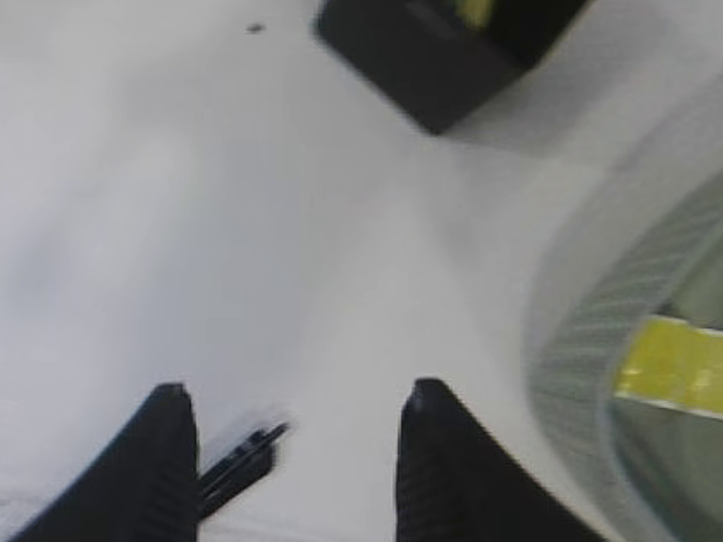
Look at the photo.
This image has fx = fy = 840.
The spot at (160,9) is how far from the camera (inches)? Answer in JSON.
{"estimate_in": 14.2}
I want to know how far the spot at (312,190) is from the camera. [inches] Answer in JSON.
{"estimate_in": 14.4}
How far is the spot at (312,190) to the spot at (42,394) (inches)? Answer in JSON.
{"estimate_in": 5.5}
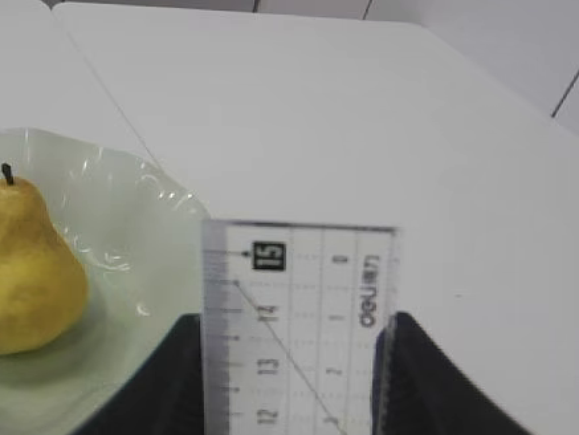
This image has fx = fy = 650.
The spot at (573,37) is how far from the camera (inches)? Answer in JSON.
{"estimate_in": 34.1}
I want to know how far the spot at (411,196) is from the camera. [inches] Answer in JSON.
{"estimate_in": 24.2}
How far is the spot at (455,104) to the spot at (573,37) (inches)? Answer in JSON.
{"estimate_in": 7.5}
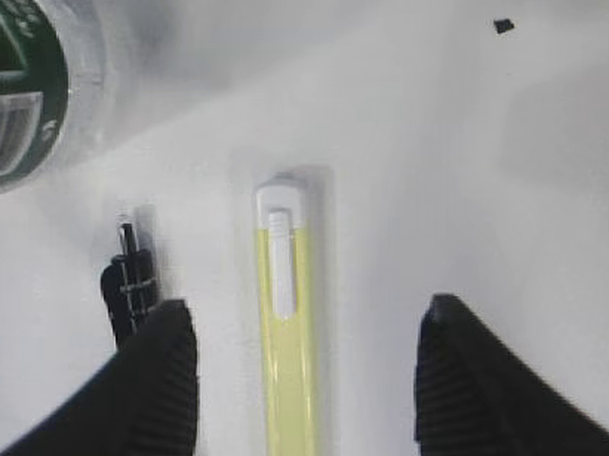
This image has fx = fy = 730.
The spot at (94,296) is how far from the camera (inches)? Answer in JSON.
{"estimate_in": 8.7}
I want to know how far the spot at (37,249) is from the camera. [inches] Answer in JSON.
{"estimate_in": 8.7}
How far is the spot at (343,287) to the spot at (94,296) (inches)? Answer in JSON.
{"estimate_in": 3.0}
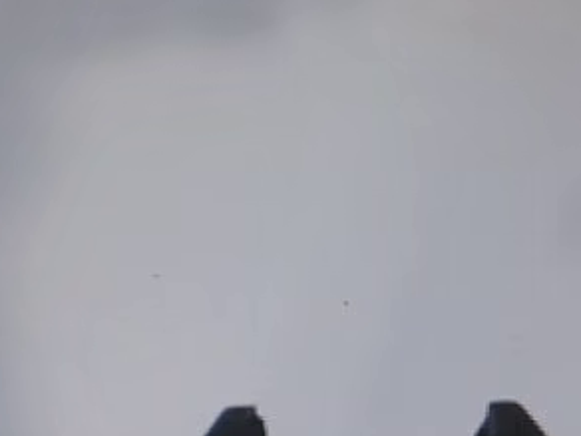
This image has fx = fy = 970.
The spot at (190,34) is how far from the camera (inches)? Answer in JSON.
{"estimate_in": 10.9}
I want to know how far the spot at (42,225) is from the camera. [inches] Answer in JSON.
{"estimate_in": 10.9}
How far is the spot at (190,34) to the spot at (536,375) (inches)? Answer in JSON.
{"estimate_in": 6.0}
